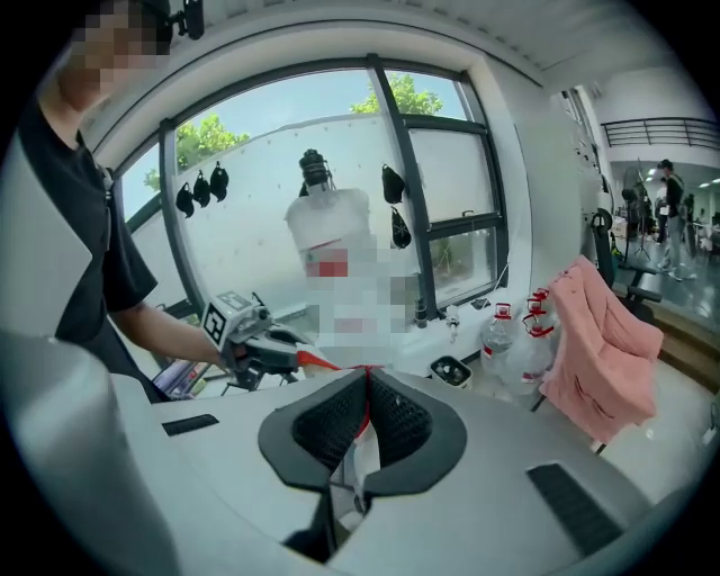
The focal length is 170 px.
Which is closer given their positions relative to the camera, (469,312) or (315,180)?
(315,180)

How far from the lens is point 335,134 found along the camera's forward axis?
896 millimetres

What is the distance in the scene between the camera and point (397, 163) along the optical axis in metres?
1.012

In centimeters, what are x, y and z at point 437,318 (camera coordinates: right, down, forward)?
(56.8, 25.6, 132.5)

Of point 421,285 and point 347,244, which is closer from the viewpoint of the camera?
point 347,244

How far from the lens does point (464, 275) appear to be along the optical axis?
1.422 m

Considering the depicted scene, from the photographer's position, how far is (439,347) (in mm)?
1107

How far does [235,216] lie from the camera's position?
91.1cm

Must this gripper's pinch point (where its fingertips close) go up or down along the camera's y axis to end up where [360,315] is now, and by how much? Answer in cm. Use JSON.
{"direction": "down", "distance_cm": 4.1}

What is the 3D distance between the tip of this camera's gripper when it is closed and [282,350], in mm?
165

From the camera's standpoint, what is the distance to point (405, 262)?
1.234 metres

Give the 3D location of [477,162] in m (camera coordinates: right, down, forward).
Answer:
(0.933, -1.063, 1.101)

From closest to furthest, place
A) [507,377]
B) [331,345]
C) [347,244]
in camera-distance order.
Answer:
1. [347,244]
2. [331,345]
3. [507,377]

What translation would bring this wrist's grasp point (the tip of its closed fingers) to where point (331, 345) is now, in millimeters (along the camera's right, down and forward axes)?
(-118, 149, 460)

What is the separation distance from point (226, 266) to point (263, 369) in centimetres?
113.1

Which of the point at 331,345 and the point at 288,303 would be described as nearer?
the point at 331,345

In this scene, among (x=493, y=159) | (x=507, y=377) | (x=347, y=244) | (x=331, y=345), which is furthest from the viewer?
(x=493, y=159)

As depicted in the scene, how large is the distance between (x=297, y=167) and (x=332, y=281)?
922 millimetres

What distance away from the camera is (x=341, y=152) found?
0.942m

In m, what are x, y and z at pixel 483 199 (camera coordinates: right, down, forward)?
(0.989, -0.754, 1.199)

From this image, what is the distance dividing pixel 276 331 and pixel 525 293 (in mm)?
1871

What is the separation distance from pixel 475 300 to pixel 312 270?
1445 mm

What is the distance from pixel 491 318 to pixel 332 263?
1.198 metres

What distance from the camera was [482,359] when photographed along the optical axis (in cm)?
113.7

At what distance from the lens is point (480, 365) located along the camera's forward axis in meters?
1.167

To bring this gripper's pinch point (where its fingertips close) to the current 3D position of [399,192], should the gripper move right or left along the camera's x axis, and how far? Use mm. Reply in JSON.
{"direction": "right", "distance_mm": 227}

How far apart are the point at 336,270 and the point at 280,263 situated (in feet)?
2.474
